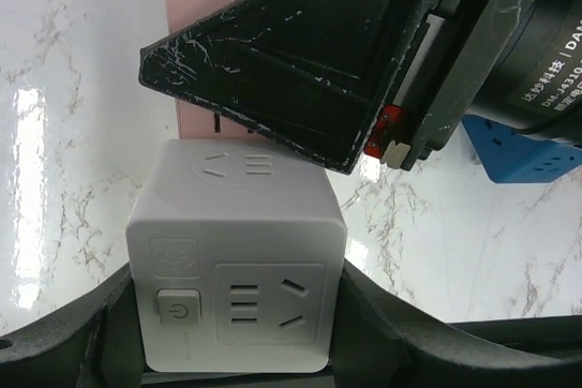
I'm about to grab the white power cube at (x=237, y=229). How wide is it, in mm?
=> About 57mm.
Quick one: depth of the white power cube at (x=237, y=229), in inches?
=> It's 4.3in away.
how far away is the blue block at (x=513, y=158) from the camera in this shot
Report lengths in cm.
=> Close to 26.8cm.
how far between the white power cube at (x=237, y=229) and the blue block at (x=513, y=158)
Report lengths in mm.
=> Roughly 240mm in a straight line.
